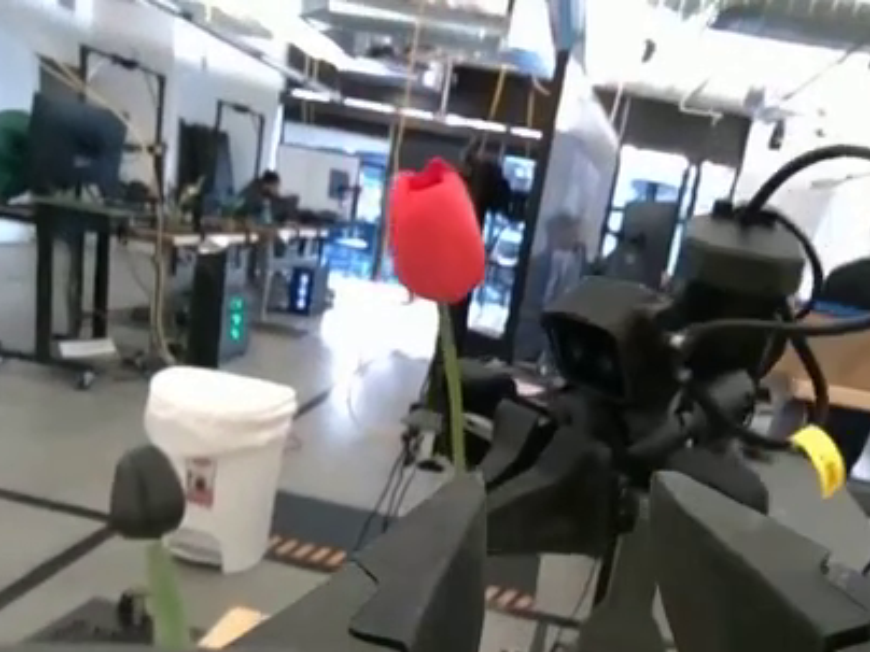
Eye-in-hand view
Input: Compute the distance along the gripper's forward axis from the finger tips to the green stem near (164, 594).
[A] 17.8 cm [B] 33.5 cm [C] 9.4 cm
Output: [A]
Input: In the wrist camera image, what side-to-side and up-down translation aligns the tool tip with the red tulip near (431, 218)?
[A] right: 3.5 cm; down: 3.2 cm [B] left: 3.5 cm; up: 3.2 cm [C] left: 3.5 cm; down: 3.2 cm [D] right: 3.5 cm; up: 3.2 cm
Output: [B]
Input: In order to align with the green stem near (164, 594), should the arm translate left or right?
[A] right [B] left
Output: [B]
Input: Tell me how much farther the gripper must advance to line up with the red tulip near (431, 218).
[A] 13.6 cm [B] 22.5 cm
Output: [A]
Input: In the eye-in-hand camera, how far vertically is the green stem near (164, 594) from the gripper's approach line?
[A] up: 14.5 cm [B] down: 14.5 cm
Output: [B]
